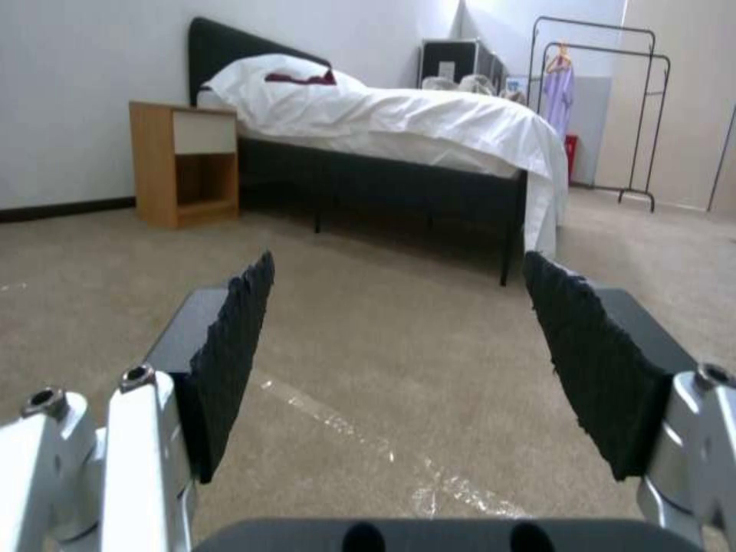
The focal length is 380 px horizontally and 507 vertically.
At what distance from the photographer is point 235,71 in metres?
2.113

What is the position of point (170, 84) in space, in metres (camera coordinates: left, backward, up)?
(1.157, -2.169, 0.830)

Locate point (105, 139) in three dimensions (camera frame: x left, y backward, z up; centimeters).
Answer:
(135.3, -190.5, 51.7)

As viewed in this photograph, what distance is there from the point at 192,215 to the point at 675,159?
5.564m

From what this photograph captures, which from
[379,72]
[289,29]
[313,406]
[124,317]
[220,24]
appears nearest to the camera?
[313,406]

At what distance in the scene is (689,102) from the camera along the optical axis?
450.9cm

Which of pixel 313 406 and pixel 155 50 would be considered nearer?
pixel 313 406

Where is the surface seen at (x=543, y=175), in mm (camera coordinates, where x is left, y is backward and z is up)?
(-646, -1372, 274)

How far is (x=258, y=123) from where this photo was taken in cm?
200.5

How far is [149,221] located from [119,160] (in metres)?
0.369

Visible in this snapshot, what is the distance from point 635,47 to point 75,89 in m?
5.798

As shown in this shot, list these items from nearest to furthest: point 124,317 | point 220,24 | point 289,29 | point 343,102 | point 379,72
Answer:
point 124,317
point 343,102
point 220,24
point 289,29
point 379,72

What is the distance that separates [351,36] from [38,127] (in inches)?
107.04

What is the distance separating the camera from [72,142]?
1785 mm

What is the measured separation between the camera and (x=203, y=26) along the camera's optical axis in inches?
88.98

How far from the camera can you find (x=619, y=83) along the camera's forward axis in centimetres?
494.4

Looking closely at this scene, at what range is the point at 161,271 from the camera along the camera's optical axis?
1.328 metres

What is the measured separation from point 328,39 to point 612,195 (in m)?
3.743

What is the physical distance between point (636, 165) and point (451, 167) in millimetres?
4311

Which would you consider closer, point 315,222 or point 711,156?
point 315,222

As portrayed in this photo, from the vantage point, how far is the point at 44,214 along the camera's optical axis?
171.4cm

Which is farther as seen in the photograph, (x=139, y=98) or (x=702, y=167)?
(x=702, y=167)

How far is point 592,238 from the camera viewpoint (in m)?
2.498
